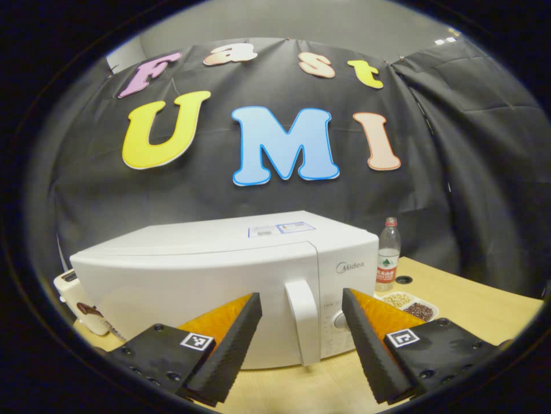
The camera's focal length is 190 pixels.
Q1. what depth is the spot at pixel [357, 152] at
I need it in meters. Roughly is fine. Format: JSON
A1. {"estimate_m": 0.63}

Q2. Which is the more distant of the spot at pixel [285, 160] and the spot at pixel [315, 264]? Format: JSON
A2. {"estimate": "spot at pixel [285, 160]"}

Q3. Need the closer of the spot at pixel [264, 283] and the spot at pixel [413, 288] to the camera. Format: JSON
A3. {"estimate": "spot at pixel [264, 283]"}

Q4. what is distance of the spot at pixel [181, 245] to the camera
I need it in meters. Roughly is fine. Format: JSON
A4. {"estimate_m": 0.20}

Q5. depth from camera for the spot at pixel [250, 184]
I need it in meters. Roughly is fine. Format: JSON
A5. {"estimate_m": 0.56}

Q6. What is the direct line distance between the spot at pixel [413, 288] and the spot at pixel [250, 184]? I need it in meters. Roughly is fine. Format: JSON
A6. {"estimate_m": 0.60}

